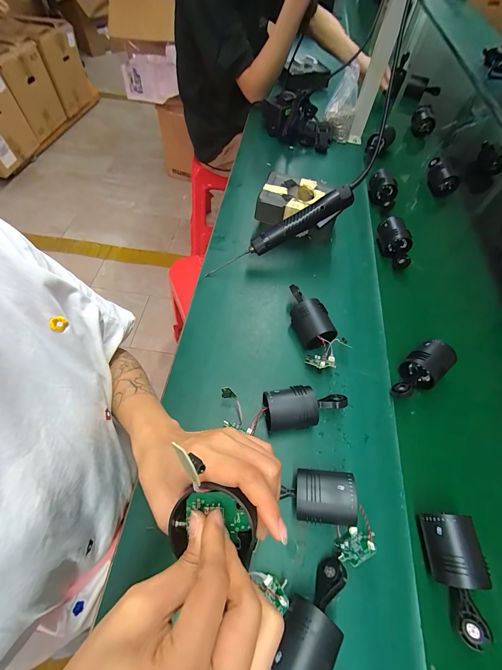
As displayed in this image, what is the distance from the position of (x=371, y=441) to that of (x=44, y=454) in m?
0.380

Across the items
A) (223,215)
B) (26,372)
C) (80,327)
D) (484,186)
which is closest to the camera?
(26,372)

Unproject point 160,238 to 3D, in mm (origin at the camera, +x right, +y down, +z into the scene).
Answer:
(-546, -586, 1720)

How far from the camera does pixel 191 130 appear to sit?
116.9 cm

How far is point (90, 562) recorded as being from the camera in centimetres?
31.4

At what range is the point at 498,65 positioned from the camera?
129.5 centimetres

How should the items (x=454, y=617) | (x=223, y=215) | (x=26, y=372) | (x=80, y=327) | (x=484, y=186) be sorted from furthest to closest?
(x=484, y=186)
(x=223, y=215)
(x=454, y=617)
(x=80, y=327)
(x=26, y=372)

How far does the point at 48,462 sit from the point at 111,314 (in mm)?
192

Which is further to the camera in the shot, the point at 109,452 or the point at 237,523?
the point at 109,452

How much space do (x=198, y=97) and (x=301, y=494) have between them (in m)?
1.278

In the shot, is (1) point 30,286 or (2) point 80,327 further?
(2) point 80,327

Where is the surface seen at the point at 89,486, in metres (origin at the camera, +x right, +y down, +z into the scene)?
(-0.154, 0.144, 0.270)

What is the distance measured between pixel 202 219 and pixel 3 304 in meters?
1.376

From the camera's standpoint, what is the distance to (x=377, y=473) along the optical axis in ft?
1.239

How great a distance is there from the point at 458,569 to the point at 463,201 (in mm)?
1027

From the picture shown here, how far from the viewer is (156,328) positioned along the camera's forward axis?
4.399ft

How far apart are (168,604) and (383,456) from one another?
33.5 cm

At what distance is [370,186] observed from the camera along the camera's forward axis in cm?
73.9

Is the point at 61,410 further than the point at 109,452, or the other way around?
the point at 109,452

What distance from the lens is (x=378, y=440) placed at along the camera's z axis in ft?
1.313

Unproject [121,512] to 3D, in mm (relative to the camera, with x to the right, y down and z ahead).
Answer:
(-158, 216, 347)

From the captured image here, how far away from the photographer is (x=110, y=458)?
300 millimetres

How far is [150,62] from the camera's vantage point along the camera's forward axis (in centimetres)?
145.0
